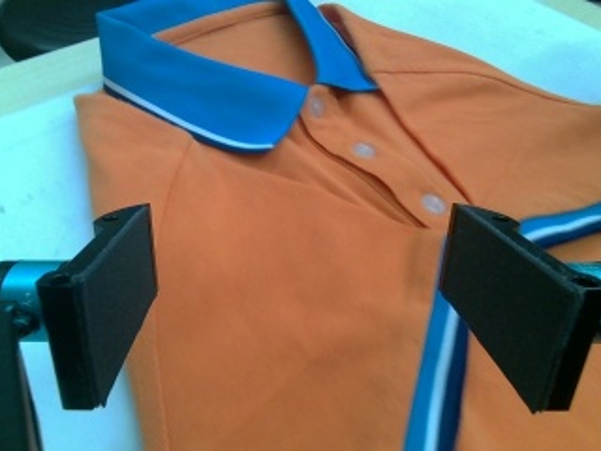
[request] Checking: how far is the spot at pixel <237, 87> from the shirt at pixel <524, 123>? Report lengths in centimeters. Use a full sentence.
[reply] A straight line from the spot at pixel <237, 87> to the shirt at pixel <524, 123> would be 19.3 centimeters long.
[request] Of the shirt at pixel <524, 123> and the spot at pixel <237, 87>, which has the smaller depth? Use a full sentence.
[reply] Of the shirt at pixel <524, 123> and the spot at pixel <237, 87>, the camera is closer to the spot at pixel <237, 87>.
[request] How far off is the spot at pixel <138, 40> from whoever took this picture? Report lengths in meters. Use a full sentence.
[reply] In this image, the depth of the spot at pixel <138, 40> is roughly 0.231 meters.
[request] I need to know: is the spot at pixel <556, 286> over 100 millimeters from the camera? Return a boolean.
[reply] False
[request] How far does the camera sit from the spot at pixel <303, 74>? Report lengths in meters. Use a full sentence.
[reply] From the lens, the spot at pixel <303, 74> is about 0.277 meters away.
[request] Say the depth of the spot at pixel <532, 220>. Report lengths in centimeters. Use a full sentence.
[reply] Looking through the camera, the spot at pixel <532, 220> is about 22.0 centimeters away.
